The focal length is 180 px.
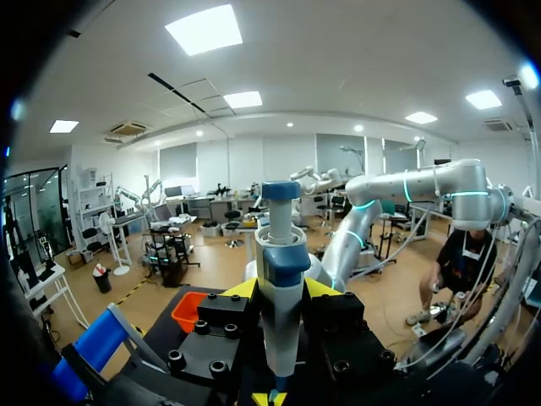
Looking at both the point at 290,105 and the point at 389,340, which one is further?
the point at 290,105

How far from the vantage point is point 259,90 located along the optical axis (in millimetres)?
2306

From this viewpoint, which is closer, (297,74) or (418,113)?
(297,74)

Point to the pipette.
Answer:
(279,245)

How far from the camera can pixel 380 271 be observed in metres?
2.061

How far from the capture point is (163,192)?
2.960 m

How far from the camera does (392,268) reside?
2.099 meters

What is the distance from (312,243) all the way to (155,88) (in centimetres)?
363.7

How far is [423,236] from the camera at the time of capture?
2.927 meters

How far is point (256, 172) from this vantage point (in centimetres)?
514.0

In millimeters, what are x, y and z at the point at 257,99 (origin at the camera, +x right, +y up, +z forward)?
(-376, 1899, 2589)

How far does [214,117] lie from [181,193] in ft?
9.647

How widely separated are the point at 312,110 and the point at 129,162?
17.173 feet

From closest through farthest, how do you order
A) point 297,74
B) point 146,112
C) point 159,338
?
point 159,338 → point 297,74 → point 146,112

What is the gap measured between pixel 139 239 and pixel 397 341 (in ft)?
16.314

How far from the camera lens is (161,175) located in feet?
16.962

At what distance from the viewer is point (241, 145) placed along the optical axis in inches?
196.55

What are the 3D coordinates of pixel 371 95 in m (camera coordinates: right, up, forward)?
(1.519, 1.933, 2.222)
